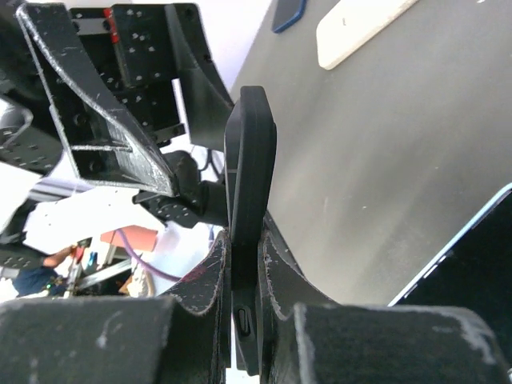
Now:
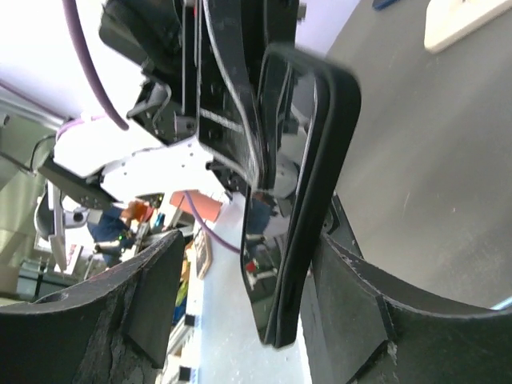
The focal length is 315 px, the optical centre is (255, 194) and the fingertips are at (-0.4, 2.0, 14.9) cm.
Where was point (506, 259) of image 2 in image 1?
[408, 244]
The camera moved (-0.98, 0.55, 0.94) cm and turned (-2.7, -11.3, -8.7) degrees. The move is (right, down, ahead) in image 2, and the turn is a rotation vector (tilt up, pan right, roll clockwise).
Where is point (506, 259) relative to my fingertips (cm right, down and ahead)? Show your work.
In image 1: (408, 244)
Lens distortion: small
Corrected for the turn = (408, 244) rotated by (2.7, 11.3, 8.7) degrees = (482, 264)
Disparity in x = 482 - 506 = -24 px
Pixels from centre = 482 - 255 = 227 px
Depth = (focal length * move right - pixels from centre * move ahead) / disparity = (315 * (-0.98) - 227 * 0.94) / (-24) = (-308.7 - 213.38) / (-24) = -522.08 / (-24) = 21.8 cm
Right of the camera ≈ 17.6 cm
Down from the camera ≈ 4.6 cm
From the fingertips = (right, down, depth) - fingertips = (17.6, 4.6, 21.8) - (-0.4, 2.0, 14.9) = (18.0, 2.6, 6.9) cm
Between the fingers? no
